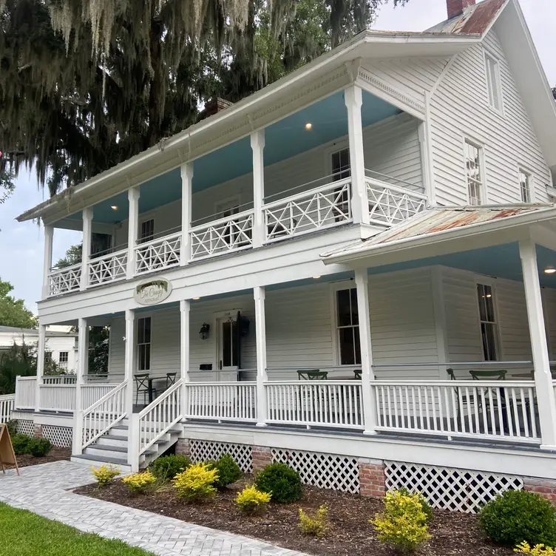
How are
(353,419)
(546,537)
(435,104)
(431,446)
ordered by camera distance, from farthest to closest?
(435,104) > (353,419) > (431,446) > (546,537)

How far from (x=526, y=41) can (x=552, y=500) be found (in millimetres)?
12830

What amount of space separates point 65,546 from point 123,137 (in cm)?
1585

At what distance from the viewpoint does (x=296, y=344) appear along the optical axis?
42.7ft

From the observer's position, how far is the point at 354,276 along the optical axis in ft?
31.7

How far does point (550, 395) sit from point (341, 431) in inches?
132

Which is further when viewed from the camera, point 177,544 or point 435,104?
point 435,104

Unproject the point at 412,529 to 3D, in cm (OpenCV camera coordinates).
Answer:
(146, 271, 583)

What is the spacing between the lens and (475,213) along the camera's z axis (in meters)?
8.54

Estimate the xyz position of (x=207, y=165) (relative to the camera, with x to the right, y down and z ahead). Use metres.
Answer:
(-1.77, -2.83, 13.57)

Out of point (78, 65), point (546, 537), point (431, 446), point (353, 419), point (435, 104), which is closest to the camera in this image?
point (546, 537)

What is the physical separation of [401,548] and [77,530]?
415 centimetres

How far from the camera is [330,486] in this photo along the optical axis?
29.8 ft

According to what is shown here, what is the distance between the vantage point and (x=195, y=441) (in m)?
11.6

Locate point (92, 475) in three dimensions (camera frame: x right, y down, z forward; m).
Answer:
(-3.72, 3.96, 10.81)

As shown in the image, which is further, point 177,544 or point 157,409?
point 157,409

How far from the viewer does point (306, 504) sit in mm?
8234

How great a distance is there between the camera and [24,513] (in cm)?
791

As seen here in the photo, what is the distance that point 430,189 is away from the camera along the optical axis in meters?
11.1

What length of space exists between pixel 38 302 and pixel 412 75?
13846 millimetres

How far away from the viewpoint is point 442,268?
10.6 m

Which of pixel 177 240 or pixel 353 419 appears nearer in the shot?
pixel 353 419

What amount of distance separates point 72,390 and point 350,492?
9.68 m
